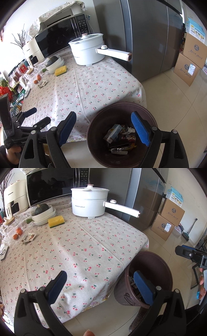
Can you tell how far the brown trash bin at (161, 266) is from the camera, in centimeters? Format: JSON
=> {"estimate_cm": 31.0}
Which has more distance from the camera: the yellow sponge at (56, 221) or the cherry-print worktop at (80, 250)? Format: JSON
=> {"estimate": "yellow sponge"}
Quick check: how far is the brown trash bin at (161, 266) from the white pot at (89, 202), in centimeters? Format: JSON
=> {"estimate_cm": 49.8}
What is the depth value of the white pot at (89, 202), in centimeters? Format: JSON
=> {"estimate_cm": 36.3}
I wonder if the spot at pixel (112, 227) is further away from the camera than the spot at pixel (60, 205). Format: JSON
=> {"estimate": false}
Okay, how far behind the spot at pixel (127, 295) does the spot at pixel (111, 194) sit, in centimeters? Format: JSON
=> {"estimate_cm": 30.5}
